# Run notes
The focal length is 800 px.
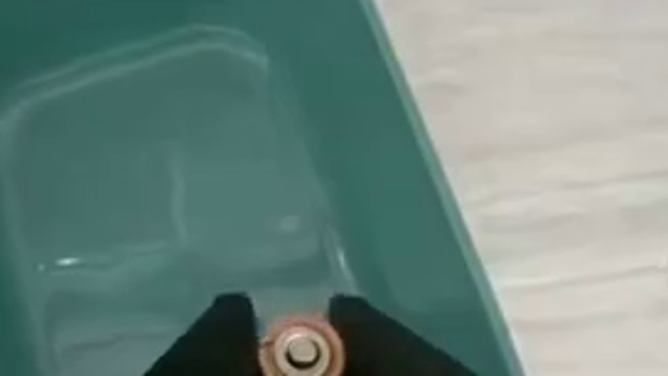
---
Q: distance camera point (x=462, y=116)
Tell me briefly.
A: It's 8.6 inches away.
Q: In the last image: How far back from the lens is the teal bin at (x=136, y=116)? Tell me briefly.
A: I'd estimate 8.3 inches.
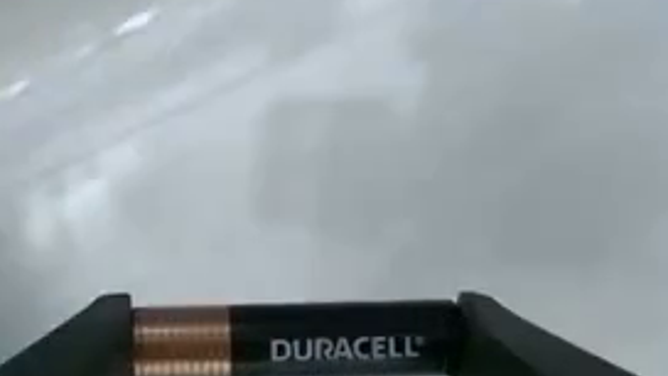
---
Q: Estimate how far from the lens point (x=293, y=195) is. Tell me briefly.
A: 7.0 inches or so.
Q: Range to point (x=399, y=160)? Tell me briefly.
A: Roughly 6.8 inches.
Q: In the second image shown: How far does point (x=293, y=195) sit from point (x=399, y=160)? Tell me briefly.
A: It comes to 0.9 inches.
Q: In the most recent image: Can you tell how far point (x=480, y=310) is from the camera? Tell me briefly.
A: 4.1 inches from the camera.
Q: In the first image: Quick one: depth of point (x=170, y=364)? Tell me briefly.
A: It's about 3.2 inches away.
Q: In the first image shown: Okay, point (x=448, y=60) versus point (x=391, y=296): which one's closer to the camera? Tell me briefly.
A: Should be point (x=391, y=296).
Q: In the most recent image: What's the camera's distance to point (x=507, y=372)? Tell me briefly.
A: Point (x=507, y=372) sits about 3.5 inches away.
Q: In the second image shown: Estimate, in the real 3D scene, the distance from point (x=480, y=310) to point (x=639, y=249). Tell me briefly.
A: About 3.1 inches apart.
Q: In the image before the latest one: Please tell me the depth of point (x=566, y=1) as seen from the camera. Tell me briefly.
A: The depth is 9.1 inches.
